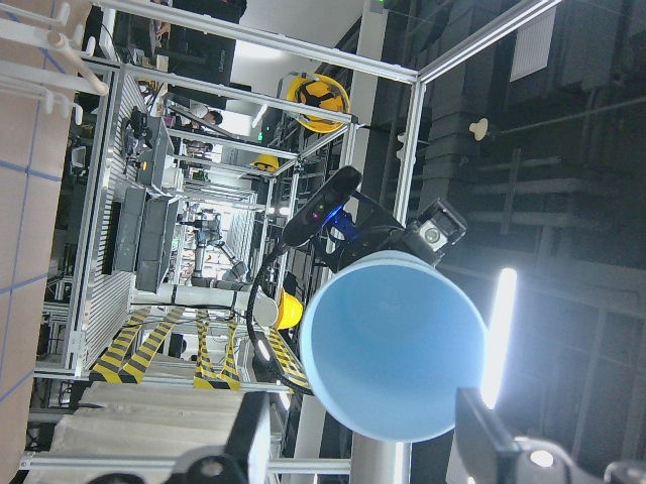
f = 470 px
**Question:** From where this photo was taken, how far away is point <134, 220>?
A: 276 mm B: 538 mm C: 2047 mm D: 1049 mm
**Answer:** C: 2047 mm

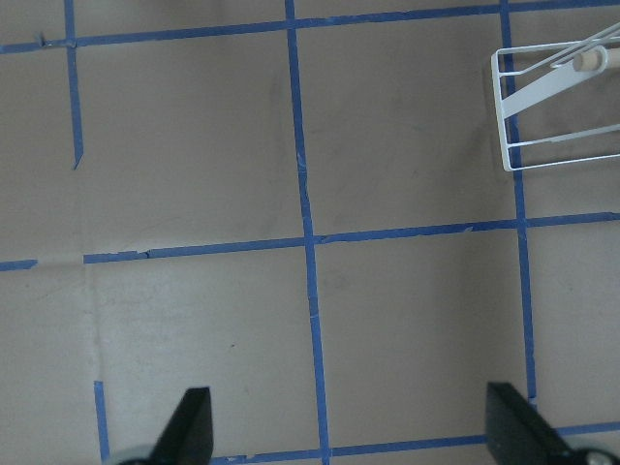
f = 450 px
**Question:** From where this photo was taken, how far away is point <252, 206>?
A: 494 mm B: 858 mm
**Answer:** A: 494 mm

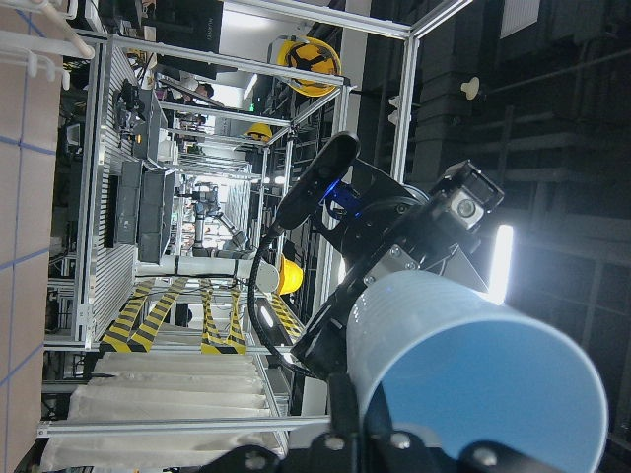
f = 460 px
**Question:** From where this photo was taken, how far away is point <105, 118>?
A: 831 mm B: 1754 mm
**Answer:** B: 1754 mm

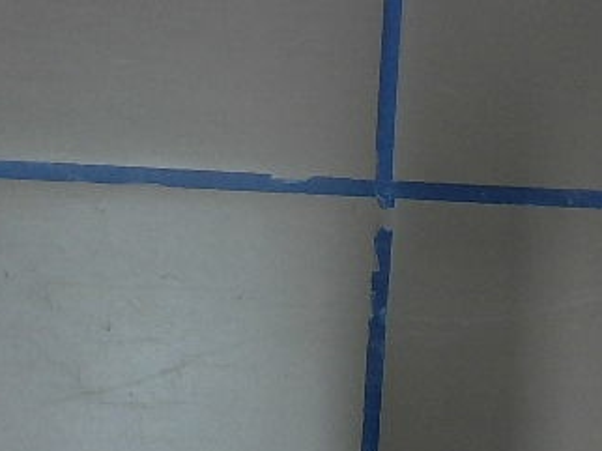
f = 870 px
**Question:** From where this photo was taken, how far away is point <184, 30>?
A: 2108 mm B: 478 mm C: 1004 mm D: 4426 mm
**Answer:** B: 478 mm

